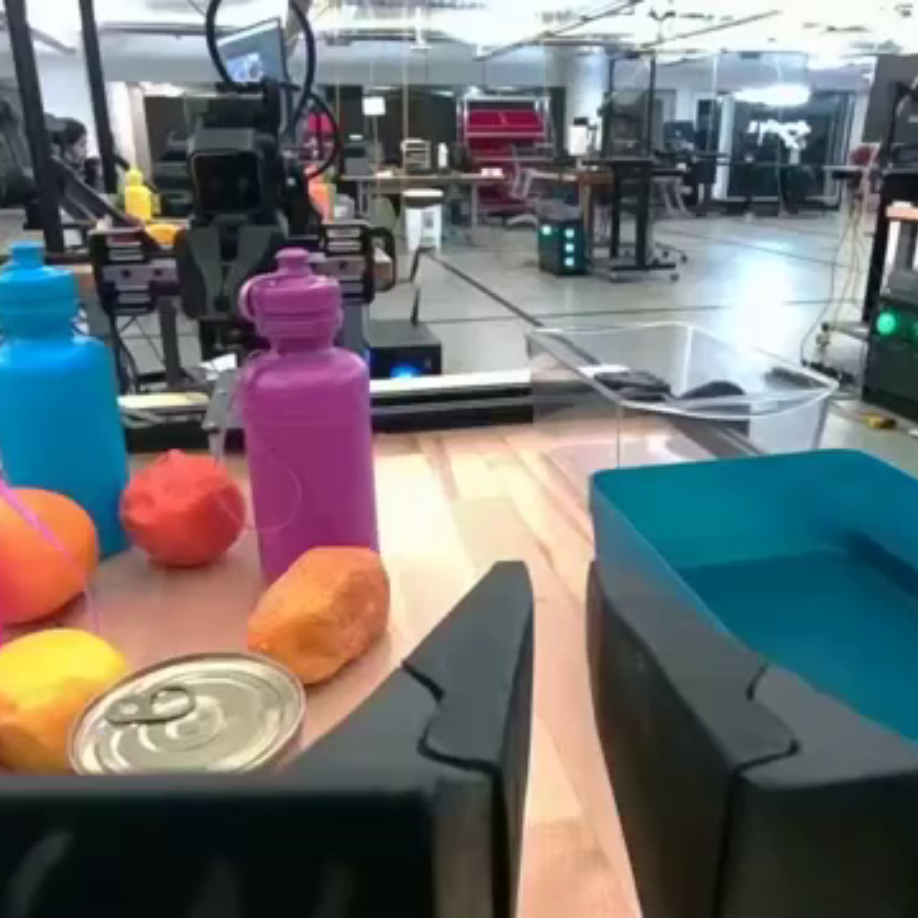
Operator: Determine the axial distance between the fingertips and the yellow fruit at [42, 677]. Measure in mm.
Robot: 184 mm.
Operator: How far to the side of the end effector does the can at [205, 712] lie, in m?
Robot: 0.119 m to the left.
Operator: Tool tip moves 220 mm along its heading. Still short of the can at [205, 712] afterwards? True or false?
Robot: False.
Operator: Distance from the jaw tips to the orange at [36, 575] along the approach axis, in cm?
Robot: 29.0 cm.
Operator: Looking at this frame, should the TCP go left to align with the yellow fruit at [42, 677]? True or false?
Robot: True.
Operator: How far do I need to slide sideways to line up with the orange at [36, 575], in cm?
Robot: 25.2 cm to the left.
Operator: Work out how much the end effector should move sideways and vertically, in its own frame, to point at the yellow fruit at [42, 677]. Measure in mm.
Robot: 192 mm to the left; 147 mm down.
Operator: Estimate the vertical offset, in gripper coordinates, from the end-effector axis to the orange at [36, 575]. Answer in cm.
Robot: 15.9 cm down.
